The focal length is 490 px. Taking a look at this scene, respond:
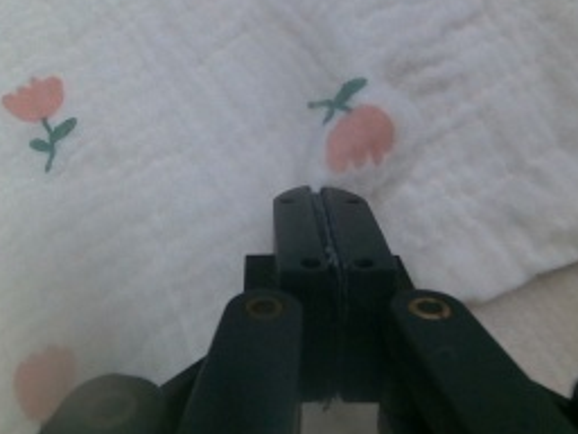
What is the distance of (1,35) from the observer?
0.475ft

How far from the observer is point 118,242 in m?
0.12

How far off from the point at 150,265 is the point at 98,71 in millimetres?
61

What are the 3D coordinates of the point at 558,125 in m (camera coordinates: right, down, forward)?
(0.064, -0.022, 0.117)

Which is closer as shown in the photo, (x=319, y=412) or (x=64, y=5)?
(x=319, y=412)

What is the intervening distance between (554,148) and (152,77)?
10.3 cm

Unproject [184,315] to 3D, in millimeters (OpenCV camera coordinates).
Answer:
(-24, 22, 112)

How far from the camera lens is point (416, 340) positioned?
0.216ft

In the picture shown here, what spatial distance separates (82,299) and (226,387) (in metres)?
0.07

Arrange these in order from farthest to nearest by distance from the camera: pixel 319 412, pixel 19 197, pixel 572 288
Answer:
pixel 19 197 > pixel 572 288 > pixel 319 412

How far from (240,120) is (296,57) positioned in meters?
0.02

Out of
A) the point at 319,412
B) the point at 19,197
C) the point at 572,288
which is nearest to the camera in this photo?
the point at 319,412

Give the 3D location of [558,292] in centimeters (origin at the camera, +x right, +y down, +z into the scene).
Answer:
(5.6, 1.6, 10.5)

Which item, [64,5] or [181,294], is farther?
[64,5]

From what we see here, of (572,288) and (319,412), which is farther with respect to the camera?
(572,288)

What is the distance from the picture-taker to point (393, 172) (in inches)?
4.62

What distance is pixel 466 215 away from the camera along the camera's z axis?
112mm

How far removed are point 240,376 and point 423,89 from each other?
92 mm

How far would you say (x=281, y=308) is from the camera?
0.07 m

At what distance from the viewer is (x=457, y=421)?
0.175 feet

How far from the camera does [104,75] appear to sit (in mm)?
135

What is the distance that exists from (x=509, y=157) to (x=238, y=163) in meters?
0.06

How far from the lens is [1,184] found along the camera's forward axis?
0.419ft
